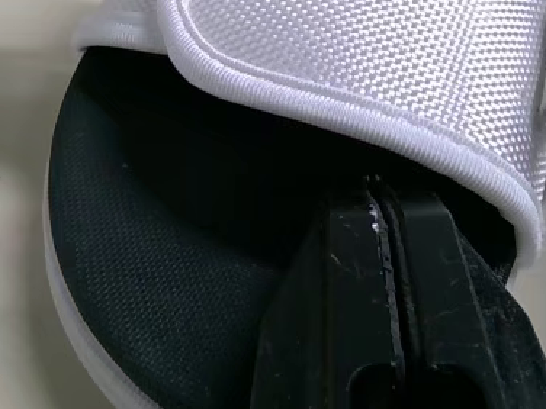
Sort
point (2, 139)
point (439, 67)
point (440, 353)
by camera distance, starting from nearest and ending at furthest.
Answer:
point (440, 353)
point (439, 67)
point (2, 139)

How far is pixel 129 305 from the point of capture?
0.310 feet

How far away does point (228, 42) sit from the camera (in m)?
0.093

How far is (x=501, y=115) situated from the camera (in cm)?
8.9

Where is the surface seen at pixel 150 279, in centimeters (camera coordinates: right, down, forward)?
(-2.1, 1.2, 10.1)

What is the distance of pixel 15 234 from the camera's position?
10.9 centimetres

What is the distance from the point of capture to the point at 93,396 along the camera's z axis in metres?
0.094

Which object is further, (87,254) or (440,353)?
(87,254)

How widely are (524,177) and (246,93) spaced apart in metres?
0.046

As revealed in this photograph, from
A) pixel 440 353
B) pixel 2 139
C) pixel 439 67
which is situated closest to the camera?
pixel 440 353

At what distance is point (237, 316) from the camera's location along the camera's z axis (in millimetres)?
97

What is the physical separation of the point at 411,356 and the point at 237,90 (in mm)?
49

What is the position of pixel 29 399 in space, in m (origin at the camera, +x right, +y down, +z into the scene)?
(-0.037, 0.030, 0.094)

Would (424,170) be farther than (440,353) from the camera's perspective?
Yes

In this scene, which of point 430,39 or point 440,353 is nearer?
point 440,353

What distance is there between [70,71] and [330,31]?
0.074 metres

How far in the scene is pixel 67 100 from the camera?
12.1 cm

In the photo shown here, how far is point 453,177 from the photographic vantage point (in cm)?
8.5

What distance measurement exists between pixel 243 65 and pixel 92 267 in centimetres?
4.2

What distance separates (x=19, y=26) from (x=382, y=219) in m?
0.119

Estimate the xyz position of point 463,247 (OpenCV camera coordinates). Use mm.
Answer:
(23, 5, 69)

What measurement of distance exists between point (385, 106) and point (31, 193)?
0.071 meters

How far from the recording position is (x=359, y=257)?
0.064 meters
